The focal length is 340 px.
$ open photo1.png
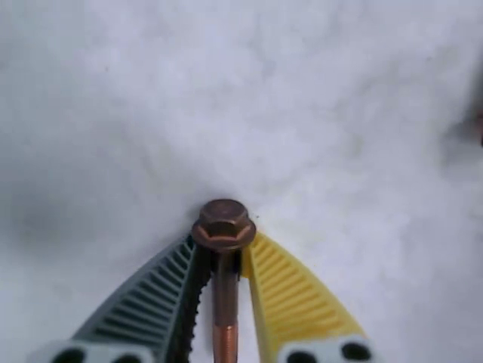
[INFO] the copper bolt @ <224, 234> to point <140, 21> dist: 6.9 cm.
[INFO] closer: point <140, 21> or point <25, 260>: Point <140, 21>.
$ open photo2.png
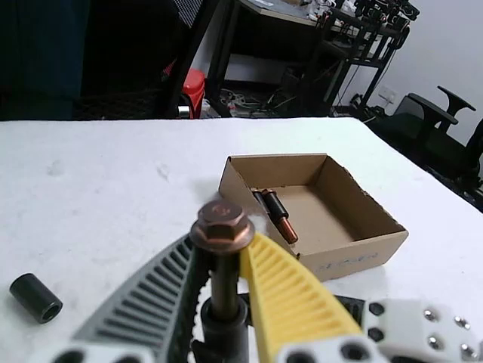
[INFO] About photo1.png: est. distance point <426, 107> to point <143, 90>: 8.9 cm.
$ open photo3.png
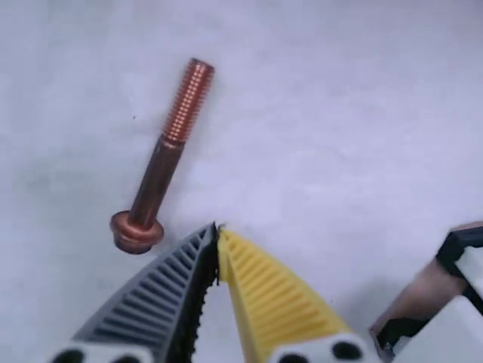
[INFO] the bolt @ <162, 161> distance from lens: 12.6 cm.
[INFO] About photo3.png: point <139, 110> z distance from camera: 12.7 cm.
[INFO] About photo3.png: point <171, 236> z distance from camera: 14.9 cm.
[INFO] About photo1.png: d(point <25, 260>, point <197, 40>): 10.1 cm.
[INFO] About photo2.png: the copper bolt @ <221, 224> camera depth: 11.2 cm.
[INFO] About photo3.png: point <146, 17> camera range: 11.4 cm.
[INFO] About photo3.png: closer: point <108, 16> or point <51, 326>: Point <108, 16>.
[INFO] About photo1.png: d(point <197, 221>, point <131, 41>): 5.9 cm.
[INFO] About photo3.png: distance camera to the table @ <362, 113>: 12.6 cm.
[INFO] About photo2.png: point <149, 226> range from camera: 32.9 cm.
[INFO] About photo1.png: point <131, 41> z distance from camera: 10.1 cm.
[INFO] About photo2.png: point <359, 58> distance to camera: 232.8 cm.
